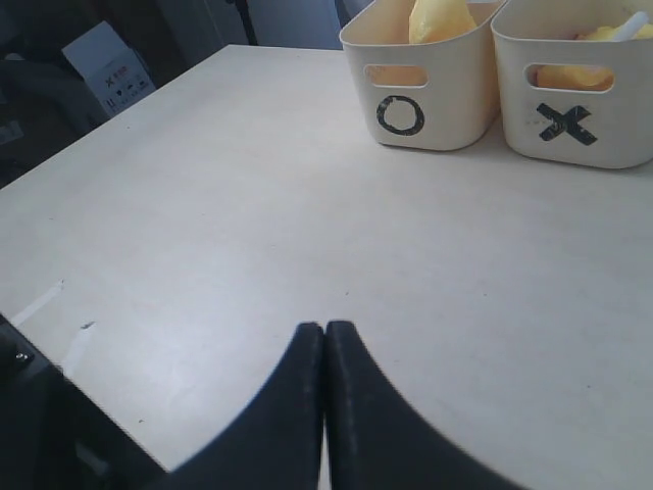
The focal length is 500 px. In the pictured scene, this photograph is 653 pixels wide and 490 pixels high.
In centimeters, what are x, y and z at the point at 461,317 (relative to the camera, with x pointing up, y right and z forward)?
(-7.9, 11.6, 42.8)

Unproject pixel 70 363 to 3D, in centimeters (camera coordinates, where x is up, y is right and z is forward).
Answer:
(-14.1, -25.7, 51.4)

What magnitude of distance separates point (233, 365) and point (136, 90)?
1.518 m

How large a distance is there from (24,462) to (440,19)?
0.622m

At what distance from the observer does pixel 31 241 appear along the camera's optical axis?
0.722 meters

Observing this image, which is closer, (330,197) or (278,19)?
(330,197)

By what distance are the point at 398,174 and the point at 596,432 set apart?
0.348 m

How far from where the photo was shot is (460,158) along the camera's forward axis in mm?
595

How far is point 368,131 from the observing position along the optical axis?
0.699m

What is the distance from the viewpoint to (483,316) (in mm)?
423

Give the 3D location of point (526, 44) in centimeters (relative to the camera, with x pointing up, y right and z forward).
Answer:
(16.6, 18.6, 46.7)

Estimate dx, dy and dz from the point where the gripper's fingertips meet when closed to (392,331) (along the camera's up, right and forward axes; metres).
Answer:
(-0.061, 0.059, 0.317)

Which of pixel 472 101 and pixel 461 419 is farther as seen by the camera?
pixel 472 101

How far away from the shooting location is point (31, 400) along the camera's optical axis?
48.9 cm

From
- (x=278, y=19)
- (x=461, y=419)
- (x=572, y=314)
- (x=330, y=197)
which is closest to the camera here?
(x=461, y=419)

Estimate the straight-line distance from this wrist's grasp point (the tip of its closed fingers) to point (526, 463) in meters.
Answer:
0.278

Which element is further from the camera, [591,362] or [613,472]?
[591,362]

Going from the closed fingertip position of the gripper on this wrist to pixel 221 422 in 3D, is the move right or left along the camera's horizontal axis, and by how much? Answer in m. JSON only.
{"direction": "left", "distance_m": 0.084}

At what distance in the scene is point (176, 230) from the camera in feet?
2.117

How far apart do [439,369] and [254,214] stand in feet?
1.028

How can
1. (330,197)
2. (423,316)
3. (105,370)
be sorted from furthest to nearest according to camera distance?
(330,197) → (105,370) → (423,316)

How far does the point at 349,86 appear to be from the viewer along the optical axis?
0.822 m

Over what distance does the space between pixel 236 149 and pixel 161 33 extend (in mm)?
1375

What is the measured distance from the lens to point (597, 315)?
396 mm

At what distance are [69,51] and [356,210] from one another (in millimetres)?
1373

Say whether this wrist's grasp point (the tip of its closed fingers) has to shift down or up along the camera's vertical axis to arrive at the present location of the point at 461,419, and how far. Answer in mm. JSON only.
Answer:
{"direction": "down", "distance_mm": 108}

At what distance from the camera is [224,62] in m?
1.069
